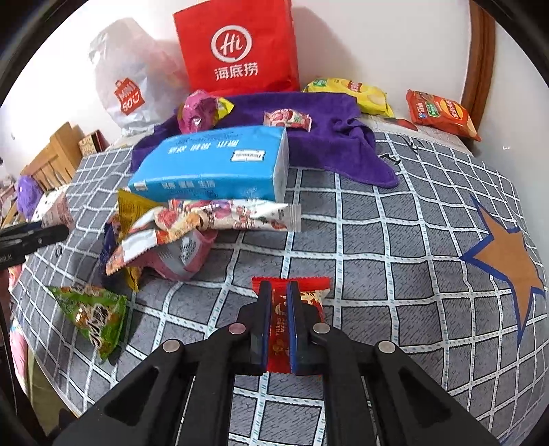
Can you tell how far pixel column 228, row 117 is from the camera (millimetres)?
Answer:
350
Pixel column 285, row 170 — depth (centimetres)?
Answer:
20.5
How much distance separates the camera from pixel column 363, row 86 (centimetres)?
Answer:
34.5
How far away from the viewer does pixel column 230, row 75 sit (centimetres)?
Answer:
33.6
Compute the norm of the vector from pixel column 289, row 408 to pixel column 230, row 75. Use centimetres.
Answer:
50.2
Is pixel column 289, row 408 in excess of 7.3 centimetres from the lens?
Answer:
Yes
